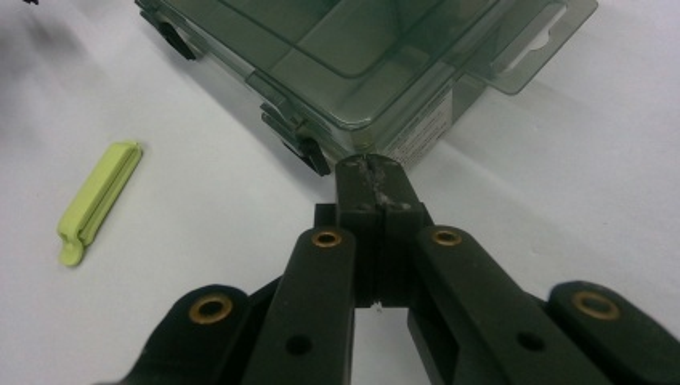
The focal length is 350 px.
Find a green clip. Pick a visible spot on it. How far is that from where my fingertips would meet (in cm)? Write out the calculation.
Where the fingertips would meet: at (367, 212), depth ≈ 11.2 cm
Green clip: at (100, 198), depth ≈ 16.7 cm
Ahead = object depth − fingertip depth = 16.7 − 11.2 = 5.5 cm
Right of the fingertips ≈ -12.5 cm
Down from the fingertips ≈ -0.4 cm
Total distance = √(ahead² + right² + down²) = √(5.5² + (-12.5)² + (-0.4)²) = 13.7 cm
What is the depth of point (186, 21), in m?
0.150
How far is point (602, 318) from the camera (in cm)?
5.6
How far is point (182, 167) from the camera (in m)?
0.172
